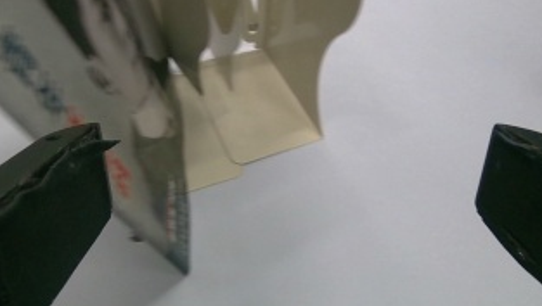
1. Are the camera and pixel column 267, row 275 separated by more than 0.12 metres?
Yes.
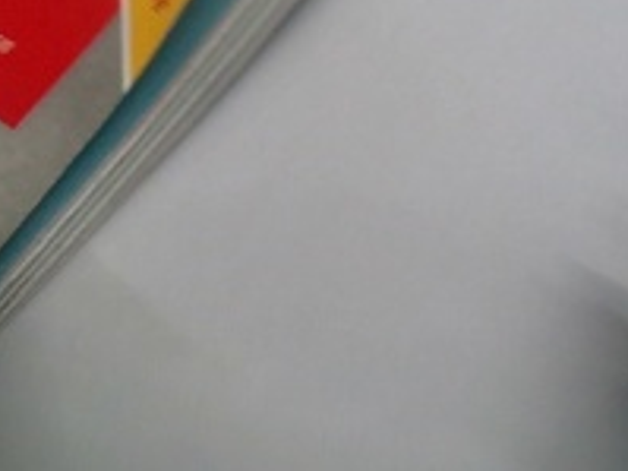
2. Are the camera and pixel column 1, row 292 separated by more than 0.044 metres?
Yes.
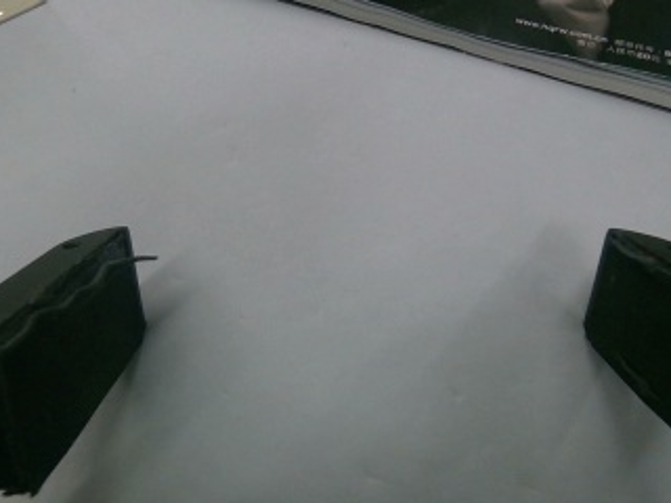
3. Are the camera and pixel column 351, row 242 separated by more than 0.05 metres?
Yes.
